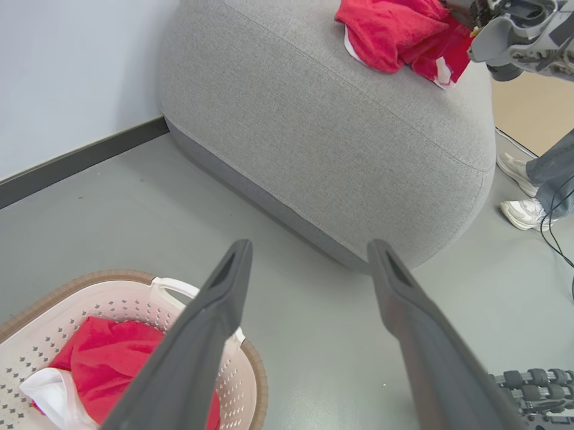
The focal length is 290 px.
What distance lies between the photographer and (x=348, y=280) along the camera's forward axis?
0.583 m

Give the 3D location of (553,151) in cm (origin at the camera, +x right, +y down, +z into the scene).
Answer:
(106.0, -25.0, 103.5)

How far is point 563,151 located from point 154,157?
135.7cm

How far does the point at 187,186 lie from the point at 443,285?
24.12 inches

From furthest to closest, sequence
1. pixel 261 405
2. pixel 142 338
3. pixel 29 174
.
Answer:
pixel 29 174, pixel 142 338, pixel 261 405

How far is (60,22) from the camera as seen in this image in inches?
14.13

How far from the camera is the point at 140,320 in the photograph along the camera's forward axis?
1.112 ft

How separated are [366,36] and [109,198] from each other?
1.535 ft

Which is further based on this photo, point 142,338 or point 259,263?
point 259,263

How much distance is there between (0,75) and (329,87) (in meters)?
0.390

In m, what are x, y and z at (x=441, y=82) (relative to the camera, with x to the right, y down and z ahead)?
(0.219, -0.189, 0.389)

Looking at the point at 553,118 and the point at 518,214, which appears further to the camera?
the point at 553,118

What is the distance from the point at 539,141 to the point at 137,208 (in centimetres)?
200.5

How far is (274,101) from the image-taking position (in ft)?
1.326

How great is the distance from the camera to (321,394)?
434 mm

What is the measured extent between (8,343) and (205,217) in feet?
1.096

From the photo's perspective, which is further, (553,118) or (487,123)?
(553,118)

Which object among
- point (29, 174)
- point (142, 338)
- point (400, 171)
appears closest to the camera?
point (142, 338)

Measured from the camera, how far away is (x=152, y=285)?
0.301m

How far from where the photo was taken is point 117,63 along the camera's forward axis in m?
0.463

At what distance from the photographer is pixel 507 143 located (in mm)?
1495

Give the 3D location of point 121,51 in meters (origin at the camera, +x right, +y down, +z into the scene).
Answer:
(-0.251, -0.250, 0.452)

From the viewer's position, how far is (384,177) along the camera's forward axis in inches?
15.28
